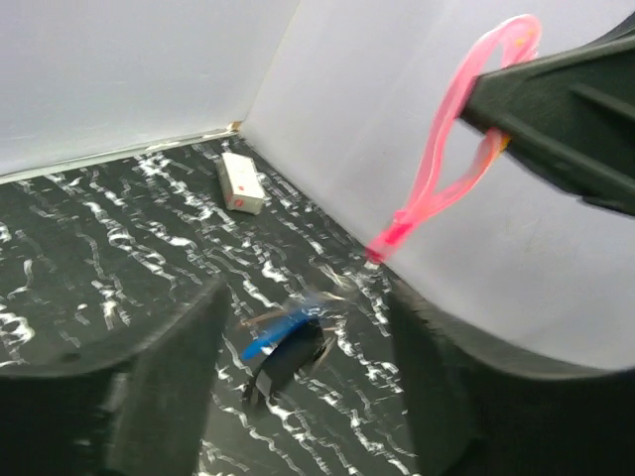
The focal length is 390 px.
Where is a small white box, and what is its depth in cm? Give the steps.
Position in the image: (241, 187)
Opposite edges: (221, 188), (257, 178)
Span in pixels = sqrt((257 - 221)**2 + (188 - 178)**2) = 37 px
True span ~ 6.4 cm
Distance = focal length * true span / span in pixels = 390 * 6.4 / 37 = 67.5 cm
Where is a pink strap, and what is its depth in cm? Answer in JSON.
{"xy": [517, 34], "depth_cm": 13.3}
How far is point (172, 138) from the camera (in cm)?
69.7
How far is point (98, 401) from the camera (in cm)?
6.1
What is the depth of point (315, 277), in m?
0.62
